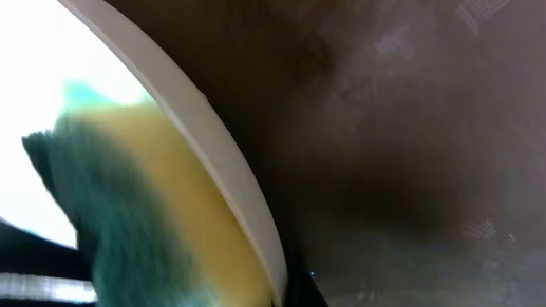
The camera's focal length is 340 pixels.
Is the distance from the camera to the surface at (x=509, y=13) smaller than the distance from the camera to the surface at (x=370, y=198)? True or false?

true

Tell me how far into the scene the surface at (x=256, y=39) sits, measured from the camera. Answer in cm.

7.2

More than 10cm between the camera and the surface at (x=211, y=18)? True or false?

false

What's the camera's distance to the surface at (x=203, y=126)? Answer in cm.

8.6

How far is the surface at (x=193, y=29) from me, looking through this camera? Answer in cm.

7.9

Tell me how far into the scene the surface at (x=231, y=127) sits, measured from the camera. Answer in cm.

8.6

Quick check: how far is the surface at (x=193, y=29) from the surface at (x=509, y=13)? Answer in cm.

6.2

